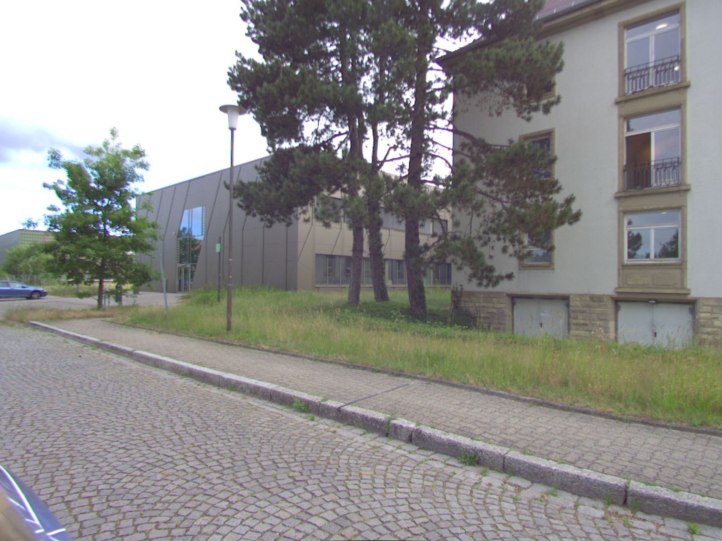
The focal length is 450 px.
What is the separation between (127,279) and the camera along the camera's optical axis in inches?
752

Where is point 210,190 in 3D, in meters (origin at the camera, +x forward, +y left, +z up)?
(37.61, 12.34, 6.39)

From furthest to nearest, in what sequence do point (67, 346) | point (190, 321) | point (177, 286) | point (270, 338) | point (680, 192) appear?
point (177, 286) > point (680, 192) > point (190, 321) > point (67, 346) > point (270, 338)

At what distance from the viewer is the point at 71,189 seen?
19200 mm

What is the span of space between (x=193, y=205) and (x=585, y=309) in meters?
33.1

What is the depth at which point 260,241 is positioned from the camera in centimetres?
3263

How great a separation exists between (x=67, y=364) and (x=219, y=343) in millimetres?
2800

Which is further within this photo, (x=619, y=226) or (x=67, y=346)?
(x=619, y=226)

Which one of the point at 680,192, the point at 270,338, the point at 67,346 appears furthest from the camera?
the point at 680,192

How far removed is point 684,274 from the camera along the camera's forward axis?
49.3ft

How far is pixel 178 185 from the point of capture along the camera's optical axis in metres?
41.8

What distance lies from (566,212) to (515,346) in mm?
5925

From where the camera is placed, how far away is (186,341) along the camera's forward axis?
10.9 metres

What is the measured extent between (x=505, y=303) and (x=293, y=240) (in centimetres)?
1539

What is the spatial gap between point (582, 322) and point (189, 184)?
3459cm

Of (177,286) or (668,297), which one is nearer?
(668,297)

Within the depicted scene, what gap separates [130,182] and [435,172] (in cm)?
1316

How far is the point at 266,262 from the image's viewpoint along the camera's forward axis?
32015mm

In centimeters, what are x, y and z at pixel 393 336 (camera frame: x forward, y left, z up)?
(1018, -74, -146)

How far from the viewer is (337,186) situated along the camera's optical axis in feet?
50.0

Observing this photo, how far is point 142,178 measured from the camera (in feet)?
62.6

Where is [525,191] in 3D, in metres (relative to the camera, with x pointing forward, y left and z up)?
(15.29, -5.69, 2.65)

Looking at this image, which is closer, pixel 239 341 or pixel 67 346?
pixel 239 341
